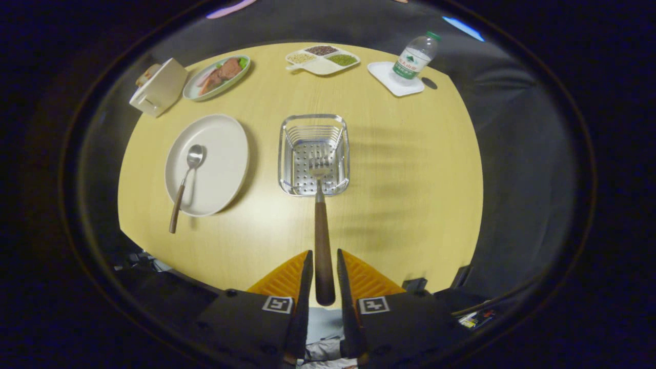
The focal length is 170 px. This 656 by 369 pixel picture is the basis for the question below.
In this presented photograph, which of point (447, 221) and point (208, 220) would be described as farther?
point (447, 221)

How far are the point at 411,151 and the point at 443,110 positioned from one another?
225 millimetres

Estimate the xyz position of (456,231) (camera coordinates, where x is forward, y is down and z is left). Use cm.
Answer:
(30.6, 11.0, -29.6)

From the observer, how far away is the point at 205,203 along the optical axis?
0.246m

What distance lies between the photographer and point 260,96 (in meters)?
0.288

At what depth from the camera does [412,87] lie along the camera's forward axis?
32.3cm

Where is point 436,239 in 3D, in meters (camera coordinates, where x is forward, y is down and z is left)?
(0.297, 0.119, -0.226)

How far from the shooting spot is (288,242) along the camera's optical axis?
0.262 metres

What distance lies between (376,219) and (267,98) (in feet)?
1.172

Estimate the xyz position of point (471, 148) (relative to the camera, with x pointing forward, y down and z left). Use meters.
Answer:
(0.336, -0.138, -0.395)

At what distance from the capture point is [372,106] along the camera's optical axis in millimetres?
314

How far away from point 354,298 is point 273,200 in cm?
22.9

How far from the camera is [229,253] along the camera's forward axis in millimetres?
246

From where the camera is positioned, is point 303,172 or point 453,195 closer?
point 303,172

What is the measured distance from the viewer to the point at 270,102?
28.9cm

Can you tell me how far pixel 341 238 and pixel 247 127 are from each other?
0.295 meters

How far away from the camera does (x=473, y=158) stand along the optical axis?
0.334 meters

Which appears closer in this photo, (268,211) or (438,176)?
(268,211)

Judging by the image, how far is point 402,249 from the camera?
28.4cm

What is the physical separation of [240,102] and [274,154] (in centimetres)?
17.9

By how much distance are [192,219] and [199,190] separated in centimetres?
7.0
